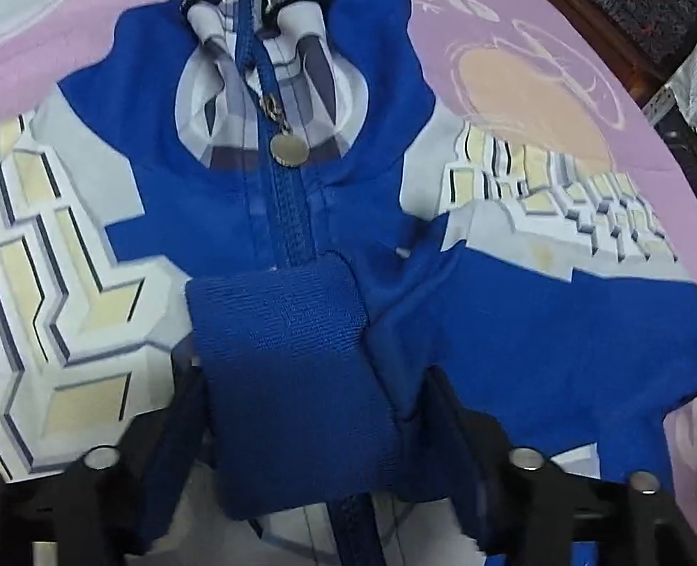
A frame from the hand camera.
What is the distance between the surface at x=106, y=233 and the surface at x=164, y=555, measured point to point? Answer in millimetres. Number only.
102
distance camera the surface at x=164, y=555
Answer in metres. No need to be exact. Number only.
0.09
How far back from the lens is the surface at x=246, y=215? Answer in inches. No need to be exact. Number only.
6
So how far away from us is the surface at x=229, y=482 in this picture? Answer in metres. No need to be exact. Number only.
0.10
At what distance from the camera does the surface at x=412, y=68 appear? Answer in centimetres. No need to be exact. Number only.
18
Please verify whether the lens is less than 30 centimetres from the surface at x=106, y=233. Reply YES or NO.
YES
